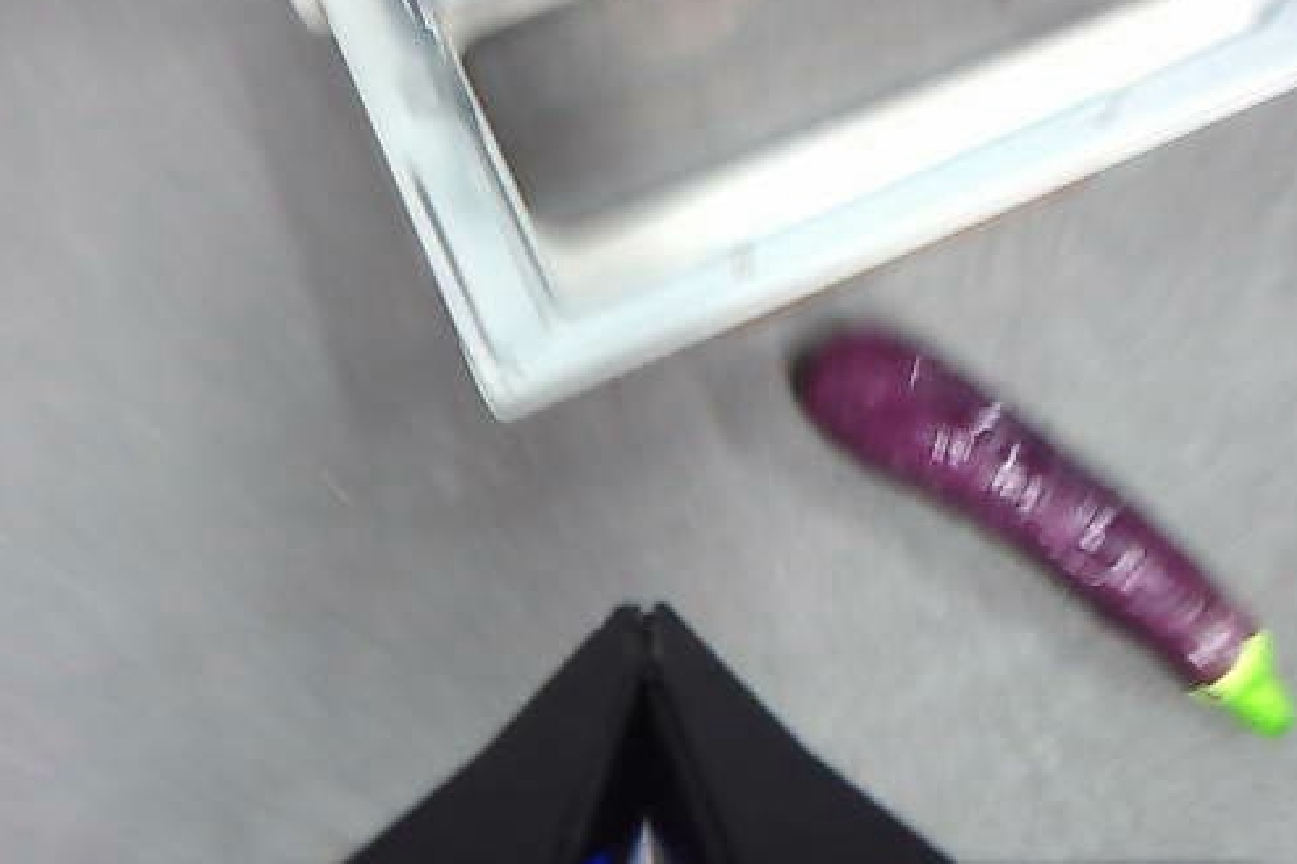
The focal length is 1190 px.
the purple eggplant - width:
3 centimetres
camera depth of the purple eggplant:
34 centimetres
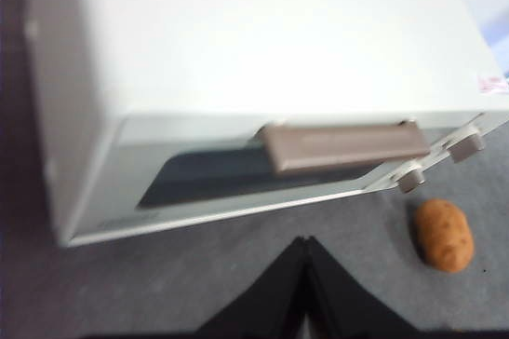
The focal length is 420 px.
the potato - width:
6 centimetres
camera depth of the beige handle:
24 centimetres
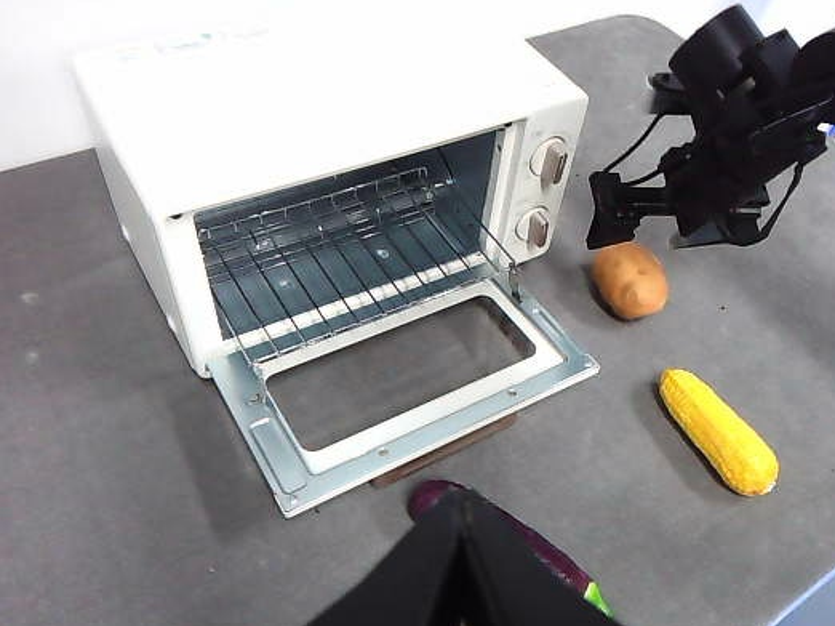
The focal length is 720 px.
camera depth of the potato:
69 centimetres
